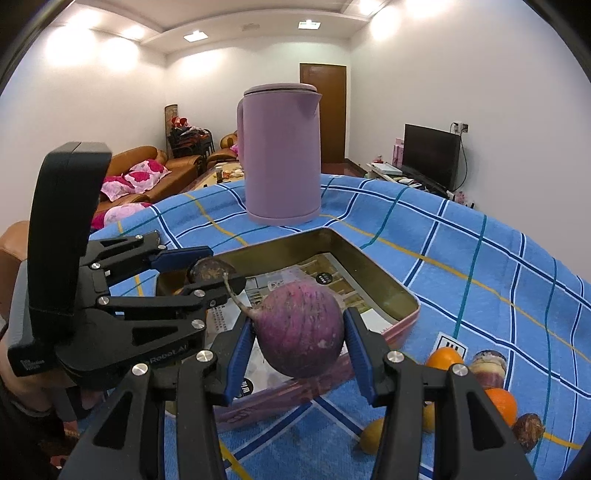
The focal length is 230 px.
The surface at [161, 106] has a depth from the camera of 303 cm.
The image puts the round purple radish located at [299, 332] at a depth of 9 cm.
The surface at [306, 176] lies at roughly 34 cm from the camera.
Comparing the surface at [409, 103] with the surface at [174, 113], the object at greater depth is the surface at [174, 113].
Between the surface at [274, 320] and the surface at [168, 279], the one that lies farther from the camera is the surface at [168, 279].
The scene depth at the surface at [229, 165] is 214 cm.
